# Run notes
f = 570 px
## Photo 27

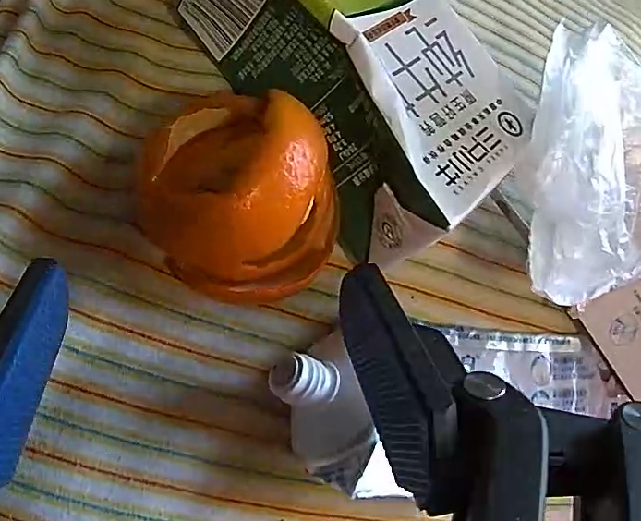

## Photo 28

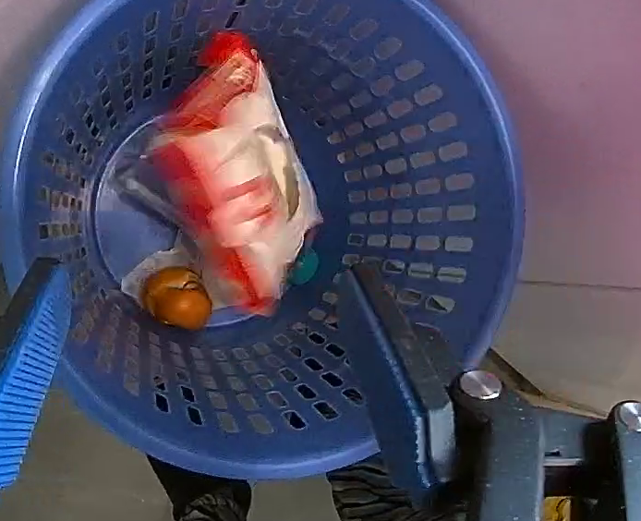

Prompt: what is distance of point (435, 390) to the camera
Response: 8.4 cm

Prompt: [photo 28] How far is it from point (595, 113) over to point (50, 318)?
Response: 32.3 cm

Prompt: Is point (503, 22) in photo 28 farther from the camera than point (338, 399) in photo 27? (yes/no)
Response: yes

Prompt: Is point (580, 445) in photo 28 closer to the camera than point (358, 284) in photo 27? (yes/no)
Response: yes

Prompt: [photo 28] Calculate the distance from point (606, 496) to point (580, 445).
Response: 1.0 cm

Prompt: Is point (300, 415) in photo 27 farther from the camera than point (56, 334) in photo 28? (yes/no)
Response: yes

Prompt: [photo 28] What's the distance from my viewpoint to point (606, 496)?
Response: 7.3 cm

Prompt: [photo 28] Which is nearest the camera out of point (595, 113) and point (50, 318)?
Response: point (50, 318)

